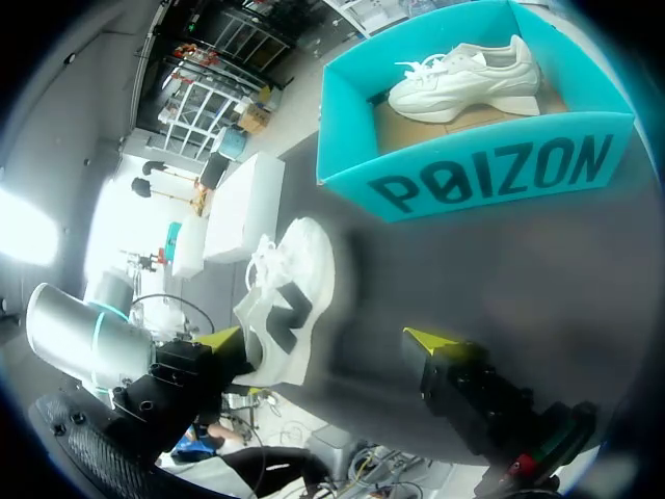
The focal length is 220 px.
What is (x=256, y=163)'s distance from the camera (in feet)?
1.816

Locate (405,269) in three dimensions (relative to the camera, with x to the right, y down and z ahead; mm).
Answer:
(121, 29, 317)

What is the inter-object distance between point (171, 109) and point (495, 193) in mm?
4507

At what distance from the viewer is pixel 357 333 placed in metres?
0.353

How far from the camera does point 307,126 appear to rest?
201.0 cm

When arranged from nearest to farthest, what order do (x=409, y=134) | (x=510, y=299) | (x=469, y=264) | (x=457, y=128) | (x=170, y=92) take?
(x=510, y=299) → (x=469, y=264) → (x=457, y=128) → (x=409, y=134) → (x=170, y=92)

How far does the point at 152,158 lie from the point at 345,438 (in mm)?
5357

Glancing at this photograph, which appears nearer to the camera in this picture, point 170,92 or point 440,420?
point 440,420

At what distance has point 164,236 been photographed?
348.3 cm

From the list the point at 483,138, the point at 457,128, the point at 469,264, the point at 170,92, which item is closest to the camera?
the point at 483,138

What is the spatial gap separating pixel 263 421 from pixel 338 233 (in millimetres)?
2311

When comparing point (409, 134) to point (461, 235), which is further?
point (409, 134)

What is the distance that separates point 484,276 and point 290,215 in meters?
0.455

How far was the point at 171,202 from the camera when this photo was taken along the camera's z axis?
3.628 meters

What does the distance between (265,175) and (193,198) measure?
4436 mm

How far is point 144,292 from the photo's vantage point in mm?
2973

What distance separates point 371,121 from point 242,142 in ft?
11.793

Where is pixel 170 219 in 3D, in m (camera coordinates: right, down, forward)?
(-3.130, -0.622, 3.607)

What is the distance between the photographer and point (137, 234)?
10.062 ft

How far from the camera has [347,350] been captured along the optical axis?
360 millimetres

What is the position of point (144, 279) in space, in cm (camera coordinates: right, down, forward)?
(-333.9, 52.4, 301.3)

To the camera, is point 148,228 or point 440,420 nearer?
point 440,420

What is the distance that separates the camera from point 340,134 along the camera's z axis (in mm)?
293
